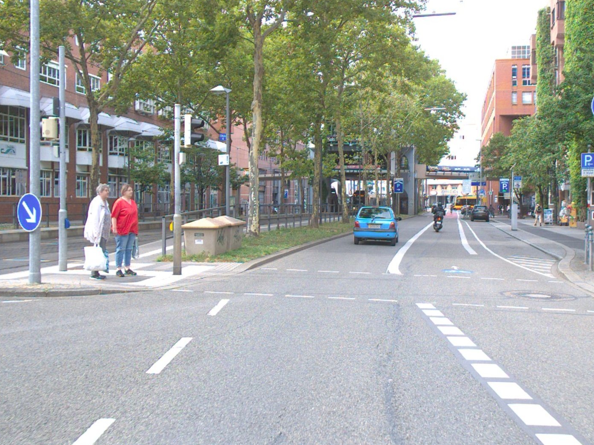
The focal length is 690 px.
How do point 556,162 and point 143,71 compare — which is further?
point 556,162

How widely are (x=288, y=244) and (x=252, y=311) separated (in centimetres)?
1226

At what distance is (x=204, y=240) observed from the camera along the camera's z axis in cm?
1726

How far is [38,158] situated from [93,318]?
49.8 meters

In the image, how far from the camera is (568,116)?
3040 centimetres

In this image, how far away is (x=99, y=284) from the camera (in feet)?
39.6

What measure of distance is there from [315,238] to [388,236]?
3010mm

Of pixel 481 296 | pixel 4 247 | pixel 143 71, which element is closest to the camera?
pixel 481 296

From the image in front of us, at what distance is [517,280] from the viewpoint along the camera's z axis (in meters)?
14.2

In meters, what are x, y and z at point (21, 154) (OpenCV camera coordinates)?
(-20.74, -4.89, 53.32)

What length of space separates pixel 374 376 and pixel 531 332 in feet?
10.3

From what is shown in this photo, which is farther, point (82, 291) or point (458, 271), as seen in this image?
point (458, 271)

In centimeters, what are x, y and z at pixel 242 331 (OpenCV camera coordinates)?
(-64, 124, 823)

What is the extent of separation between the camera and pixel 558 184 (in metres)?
60.7

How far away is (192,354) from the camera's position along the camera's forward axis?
6.98 m

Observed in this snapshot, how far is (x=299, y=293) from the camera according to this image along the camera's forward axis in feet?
38.8

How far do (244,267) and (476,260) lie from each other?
7.11 metres

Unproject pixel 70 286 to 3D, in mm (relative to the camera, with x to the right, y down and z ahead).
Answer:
(-3693, 997, 11525)

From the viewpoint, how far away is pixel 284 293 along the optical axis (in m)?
11.8

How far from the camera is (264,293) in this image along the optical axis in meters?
11.6

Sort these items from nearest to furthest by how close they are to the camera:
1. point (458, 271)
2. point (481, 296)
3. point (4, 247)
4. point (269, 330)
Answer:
point (269, 330) < point (481, 296) < point (458, 271) < point (4, 247)

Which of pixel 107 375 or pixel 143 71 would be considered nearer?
pixel 107 375

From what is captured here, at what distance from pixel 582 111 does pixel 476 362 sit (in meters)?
25.7
